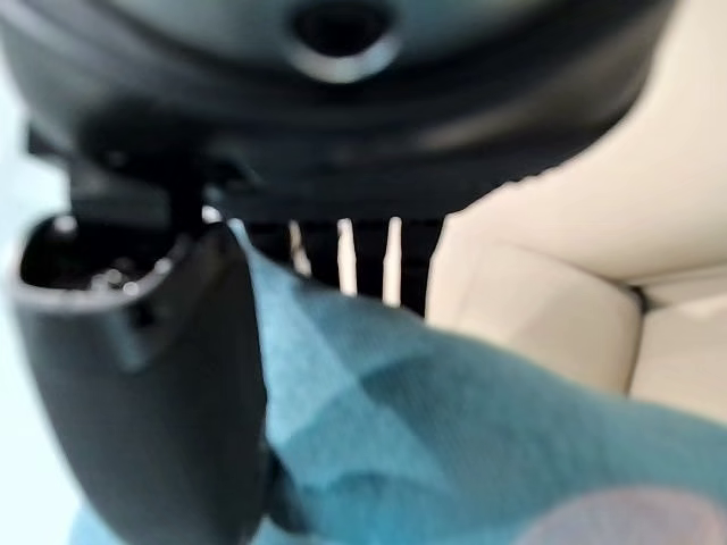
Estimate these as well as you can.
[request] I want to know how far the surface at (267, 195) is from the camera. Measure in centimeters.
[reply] 6.9 centimetres
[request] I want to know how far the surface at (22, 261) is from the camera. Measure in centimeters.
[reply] 6.1 centimetres
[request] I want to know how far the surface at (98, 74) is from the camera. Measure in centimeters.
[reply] 4.8 centimetres
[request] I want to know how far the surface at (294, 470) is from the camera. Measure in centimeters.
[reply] 9.0 centimetres
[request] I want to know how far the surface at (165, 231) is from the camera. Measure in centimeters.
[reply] 6.0 centimetres
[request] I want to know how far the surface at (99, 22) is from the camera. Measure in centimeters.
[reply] 4.2 centimetres
